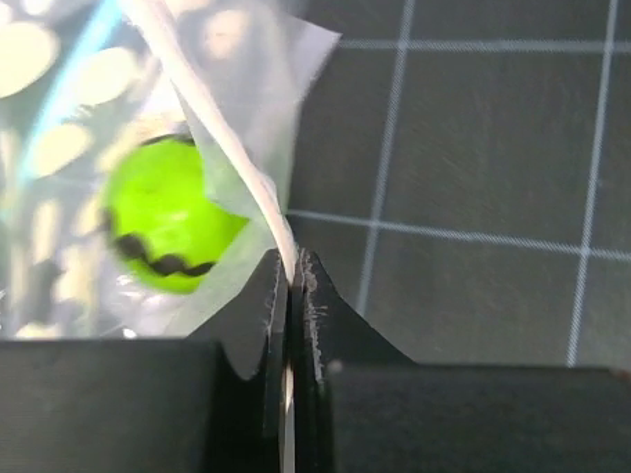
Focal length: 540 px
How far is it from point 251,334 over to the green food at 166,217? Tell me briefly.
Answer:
About 17.2 cm, straight-line.
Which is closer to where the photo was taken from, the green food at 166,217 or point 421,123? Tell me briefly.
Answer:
The green food at 166,217 is closer to the camera.
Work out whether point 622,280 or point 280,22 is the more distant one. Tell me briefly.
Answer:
Point 280,22 is the more distant one.
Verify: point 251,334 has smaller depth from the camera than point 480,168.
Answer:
yes
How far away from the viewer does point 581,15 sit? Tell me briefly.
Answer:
28.5 cm, roughly.
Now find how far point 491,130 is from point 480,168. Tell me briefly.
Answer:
I get 2.1 cm.
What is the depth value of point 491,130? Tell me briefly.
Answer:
Looks like 29.4 cm.
